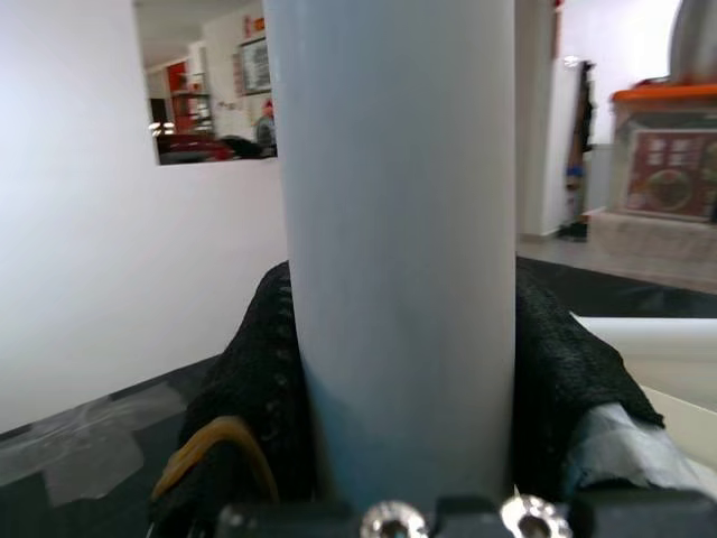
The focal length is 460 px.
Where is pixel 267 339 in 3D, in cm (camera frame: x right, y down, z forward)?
(-1.3, 1.0, 6.3)

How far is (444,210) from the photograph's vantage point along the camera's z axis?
0.177 ft

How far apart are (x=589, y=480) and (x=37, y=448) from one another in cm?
39.6

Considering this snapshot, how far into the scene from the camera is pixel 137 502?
0.277 metres

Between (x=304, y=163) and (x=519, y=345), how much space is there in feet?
0.131

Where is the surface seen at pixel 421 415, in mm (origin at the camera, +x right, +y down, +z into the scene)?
(8, 19, 58)

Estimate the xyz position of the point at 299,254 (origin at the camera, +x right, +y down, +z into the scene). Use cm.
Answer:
(-0.8, -0.1, 6.0)

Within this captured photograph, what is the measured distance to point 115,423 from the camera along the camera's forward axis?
363mm

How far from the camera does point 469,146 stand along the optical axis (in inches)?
2.14

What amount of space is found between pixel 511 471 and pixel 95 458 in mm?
347

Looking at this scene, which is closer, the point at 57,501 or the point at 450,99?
the point at 450,99

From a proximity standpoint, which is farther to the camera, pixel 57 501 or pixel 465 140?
pixel 57 501

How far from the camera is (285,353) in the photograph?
62 mm

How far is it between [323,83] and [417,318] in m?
0.031

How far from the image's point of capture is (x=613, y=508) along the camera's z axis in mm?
55

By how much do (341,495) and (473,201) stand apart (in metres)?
0.044

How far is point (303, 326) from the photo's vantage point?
0.062m

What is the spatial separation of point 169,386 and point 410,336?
426mm

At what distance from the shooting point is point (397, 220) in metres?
0.054

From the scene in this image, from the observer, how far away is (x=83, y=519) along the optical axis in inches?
10.39
